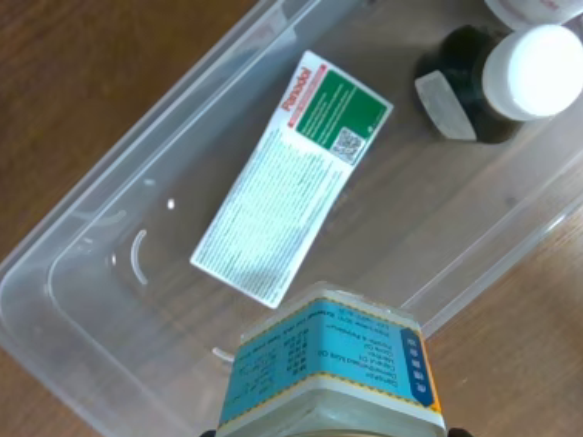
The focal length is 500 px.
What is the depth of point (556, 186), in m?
0.293
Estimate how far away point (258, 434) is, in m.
0.078
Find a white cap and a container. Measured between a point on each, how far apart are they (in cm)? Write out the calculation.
White cap: at (535, 62), depth ≈ 16.5 cm
Container: at (117, 323), depth ≈ 29.7 cm
Offset across the image ≈ 22.0 cm
Depth offset = 29.7 - 16.5 = 13.2 cm
Total distance = √(offset across the image² + depth offset²) = √(22.0² + 13.2²) = 25.7 cm
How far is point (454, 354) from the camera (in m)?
0.315
